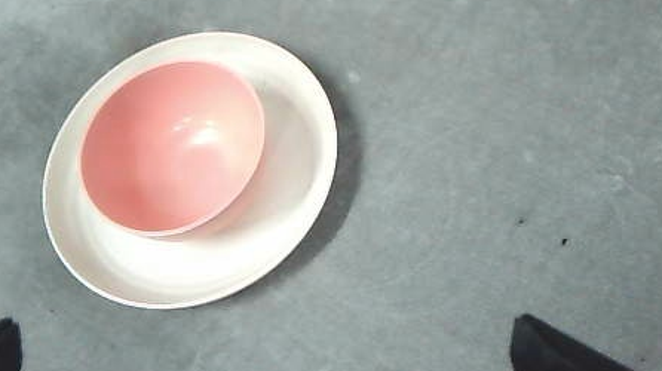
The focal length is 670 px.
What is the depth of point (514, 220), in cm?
38.4
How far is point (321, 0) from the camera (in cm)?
49.6
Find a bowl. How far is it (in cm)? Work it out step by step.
Pixel: (172, 146)
Edges: (105, 214), (241, 78)
Span in pixels = sqrt((241 - 105)^2 + (214 - 78)^2) = 192 px
Real span ≈ 12.1 cm
Distance = focal length * real span / span in pixels = 670 * 12.1 / 192 = 42.2 cm
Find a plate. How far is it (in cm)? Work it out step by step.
Pixel: (205, 264)
Edges: (80, 280), (299, 61)
Span in pixels = sqrt((299 - 80)^2 + (280 - 61)^2) = 310 px
Real span ≈ 20.3 cm
Distance = focal length * real span / span in pixels = 670 * 20.3 / 310 = 43.9 cm
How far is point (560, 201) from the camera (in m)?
0.382
